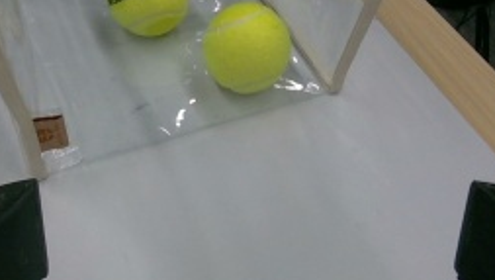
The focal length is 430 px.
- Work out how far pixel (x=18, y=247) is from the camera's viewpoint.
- 71 millimetres
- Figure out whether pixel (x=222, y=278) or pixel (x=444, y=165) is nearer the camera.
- pixel (x=222, y=278)
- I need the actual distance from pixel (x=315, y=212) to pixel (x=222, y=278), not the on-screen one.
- 82 millimetres
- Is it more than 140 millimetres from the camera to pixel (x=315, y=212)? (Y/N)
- Y
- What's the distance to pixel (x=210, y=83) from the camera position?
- 351 millimetres
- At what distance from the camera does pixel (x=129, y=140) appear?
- 308 millimetres
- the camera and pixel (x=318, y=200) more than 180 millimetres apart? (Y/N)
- Y
